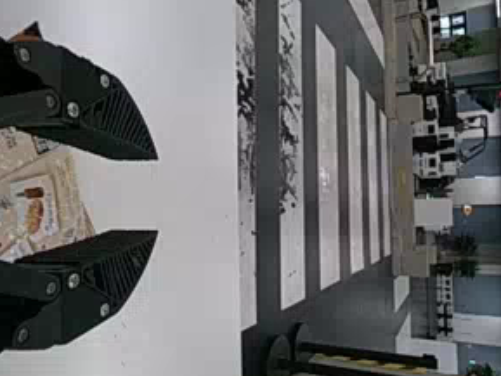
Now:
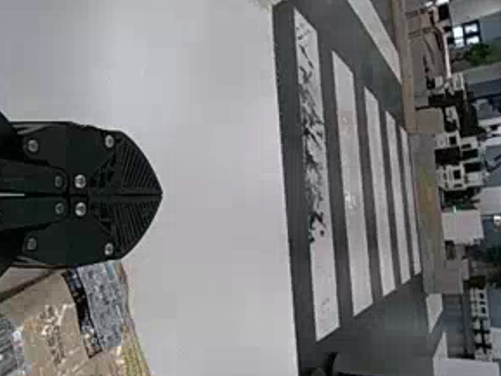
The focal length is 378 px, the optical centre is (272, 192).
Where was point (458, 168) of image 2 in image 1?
[434, 157]
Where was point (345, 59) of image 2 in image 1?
[329, 36]
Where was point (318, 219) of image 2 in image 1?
[290, 191]
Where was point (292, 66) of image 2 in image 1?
[272, 34]
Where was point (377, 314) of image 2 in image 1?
[343, 290]
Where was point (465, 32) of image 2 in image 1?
[452, 23]
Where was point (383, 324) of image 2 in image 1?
[350, 301]
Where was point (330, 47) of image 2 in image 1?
[314, 20]
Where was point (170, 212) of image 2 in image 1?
hidden
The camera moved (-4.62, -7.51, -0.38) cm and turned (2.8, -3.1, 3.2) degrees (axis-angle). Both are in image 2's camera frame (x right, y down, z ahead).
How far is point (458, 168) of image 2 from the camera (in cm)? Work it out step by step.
Same point in image 1: (434, 157)
Lens distortion: small
Without the rotation = (434, 157) rotated by (-2.8, 3.1, -3.2) degrees = (456, 165)
Shift in y = 165 − 168 = -3 px, too small to triangulate
Depth ≈ 828.7 cm
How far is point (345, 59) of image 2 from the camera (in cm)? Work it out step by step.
Same point in image 1: (329, 36)
Lens distortion: small
Without the rotation = (329, 36) rotated by (-2.8, 3.1, -3.2) degrees = (341, 52)
Shift in y = 52 − 59 = -7 px, too small to triangulate
Depth ≈ 357.7 cm
